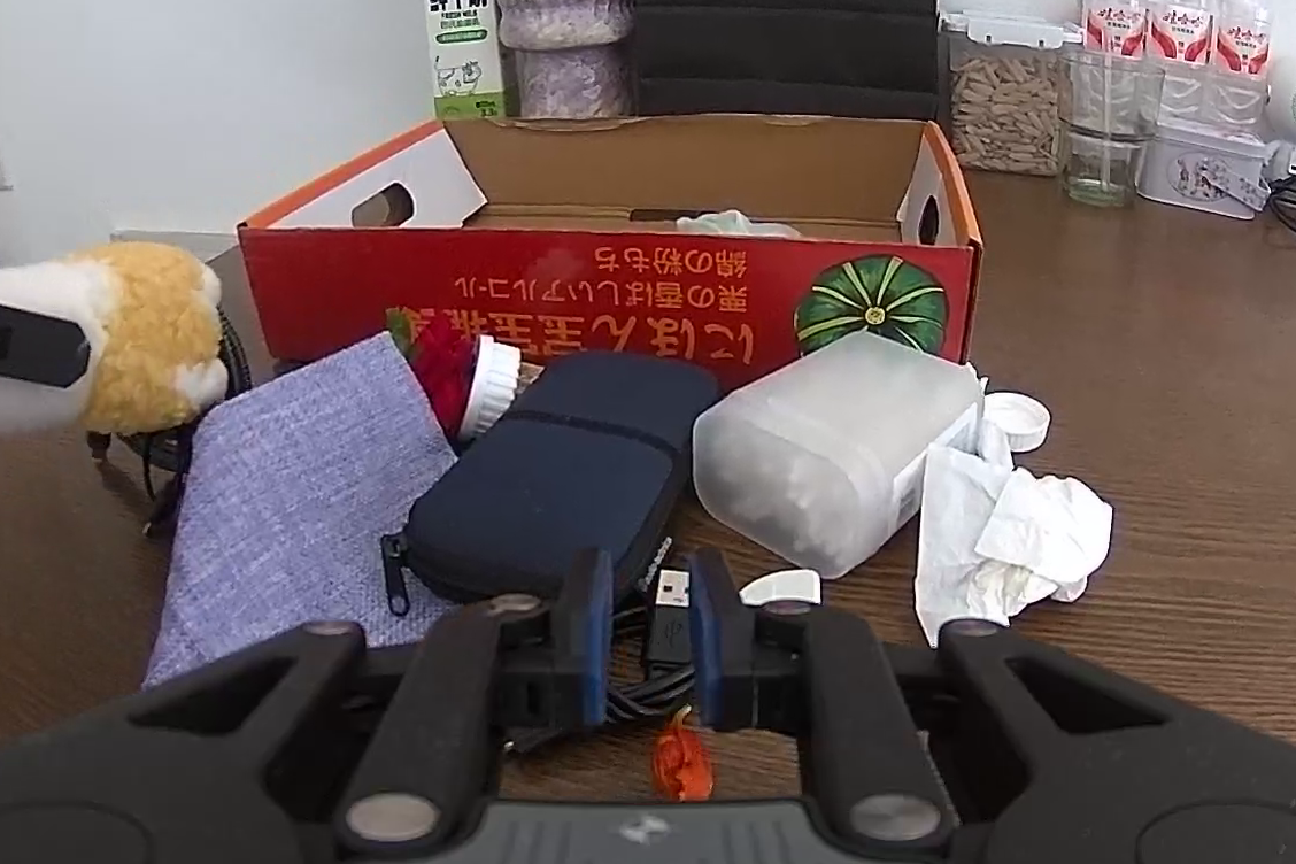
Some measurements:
Loading items starting from the right side of the image, is the purple fabric pouch loaded before or after the white round lid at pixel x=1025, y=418? Return JSON.
Answer:
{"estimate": "after"}
Which way should the wrist shift in the image, right or left, to go from hovering above the white round lid to hovering above the purple fabric pouch? Return JSON.
Answer:
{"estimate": "left"}
